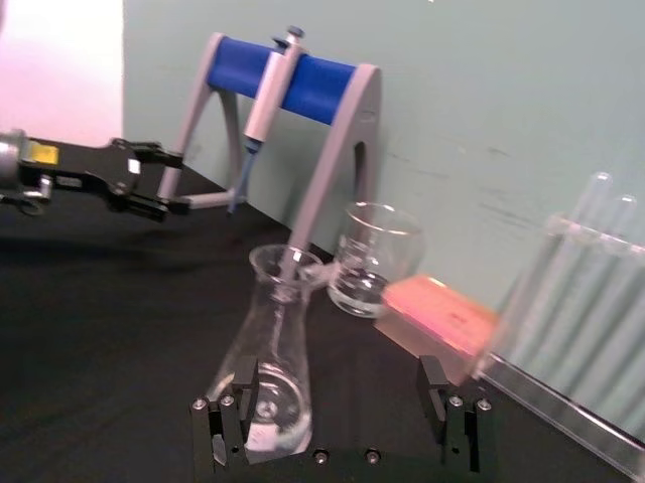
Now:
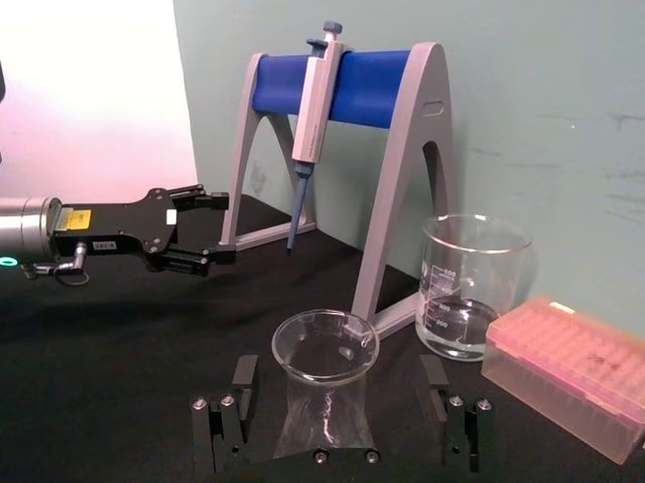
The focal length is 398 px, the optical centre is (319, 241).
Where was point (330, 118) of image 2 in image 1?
[282, 106]
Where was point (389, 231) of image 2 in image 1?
[320, 207]
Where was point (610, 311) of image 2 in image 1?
[468, 287]
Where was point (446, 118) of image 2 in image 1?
[375, 126]
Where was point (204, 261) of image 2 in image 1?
[163, 208]
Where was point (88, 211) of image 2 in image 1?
[54, 148]
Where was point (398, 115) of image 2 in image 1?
[340, 115]
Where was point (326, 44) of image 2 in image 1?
[288, 44]
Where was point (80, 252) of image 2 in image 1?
[47, 183]
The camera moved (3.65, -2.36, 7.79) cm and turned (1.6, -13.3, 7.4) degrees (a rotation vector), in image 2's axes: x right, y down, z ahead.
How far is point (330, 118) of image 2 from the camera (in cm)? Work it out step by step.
Same point in image 1: (282, 106)
Lens distortion: small
With the camera's turn undone = (282, 106) rotated by (-1.6, 13.3, -7.4) degrees = (358, 118)
Parallax in x = 358 - 330 = 28 px
Pixels from centre = 358 - 319 = 39 px
Depth = (focal length * move right - pixels from centre * move ahead) / parallax = (398 * 3.65 - 39 * 7.79) / 28 = (1452.7 - 303.81) / 28 = 1148.89 / 28 = 41.0 cm
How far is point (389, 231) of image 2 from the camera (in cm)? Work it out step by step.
Same point in image 1: (320, 207)
Lens distortion: small
With the camera's turn undone = (320, 207) rotated by (-1.6, 13.3, -7.4) degrees = (410, 212)
Parallax in x = 410 - 389 = 21 px
Pixels from centre = 410 - 319 = 91 px
Depth = (focal length * move right - pixels from centre * move ahead) / parallax = (398 * 3.65 - 91 * 7.79) / 21 = (1452.7 - 708.89) / 21 = 743.81 / 21 = 35.4 cm
